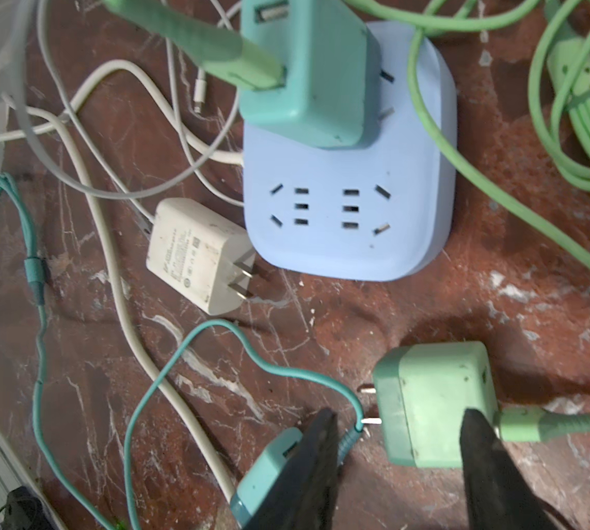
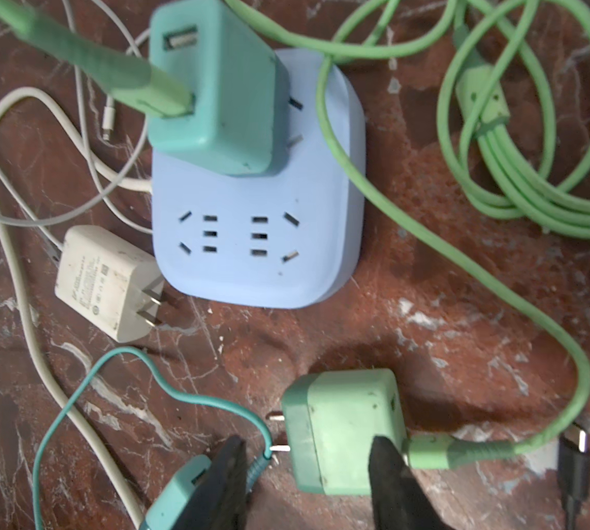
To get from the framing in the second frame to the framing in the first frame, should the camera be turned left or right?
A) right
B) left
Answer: B
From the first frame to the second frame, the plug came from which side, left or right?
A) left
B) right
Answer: B
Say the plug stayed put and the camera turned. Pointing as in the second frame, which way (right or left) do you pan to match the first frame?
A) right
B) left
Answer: B
